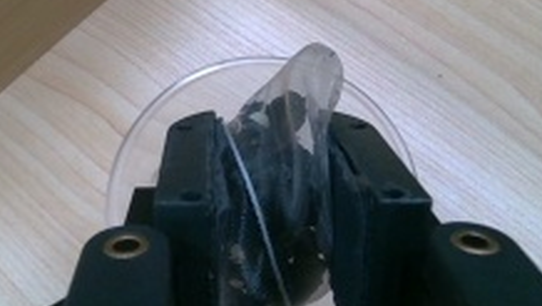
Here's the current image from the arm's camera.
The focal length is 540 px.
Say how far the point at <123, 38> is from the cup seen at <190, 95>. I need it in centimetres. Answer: 4.3
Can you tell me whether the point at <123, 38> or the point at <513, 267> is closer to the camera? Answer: point at <513, 267>
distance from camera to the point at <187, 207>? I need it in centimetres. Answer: 7.5
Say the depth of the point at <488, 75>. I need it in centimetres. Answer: 24.7
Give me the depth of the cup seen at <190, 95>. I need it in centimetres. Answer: 23.2
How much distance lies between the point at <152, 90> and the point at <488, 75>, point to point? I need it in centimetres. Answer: 14.8
